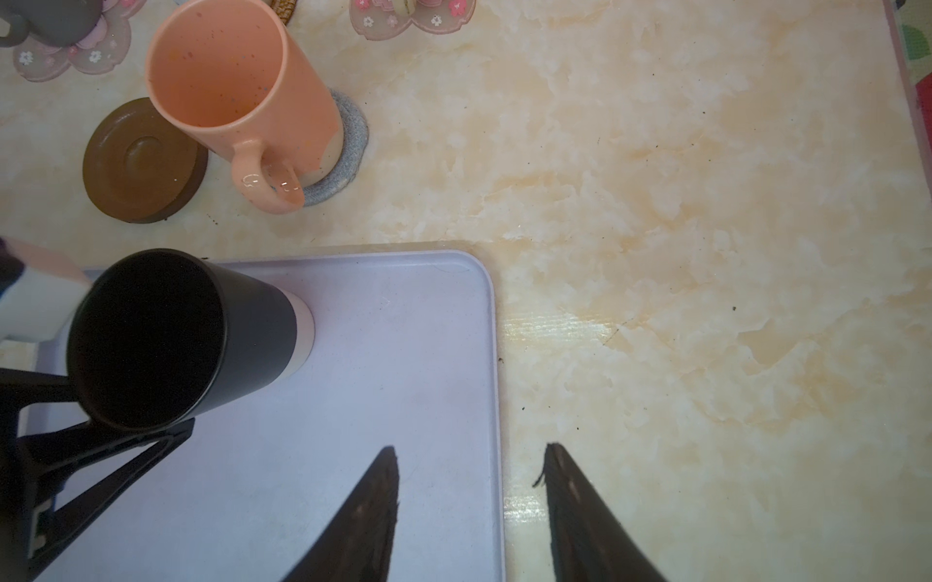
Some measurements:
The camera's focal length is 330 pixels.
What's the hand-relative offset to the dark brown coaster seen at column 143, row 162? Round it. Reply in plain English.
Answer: That's 12 in left, 2 in up and 10 in forward.
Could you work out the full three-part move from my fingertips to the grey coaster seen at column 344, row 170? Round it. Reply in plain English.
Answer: Approximately 4 in left, 2 in up and 9 in forward.
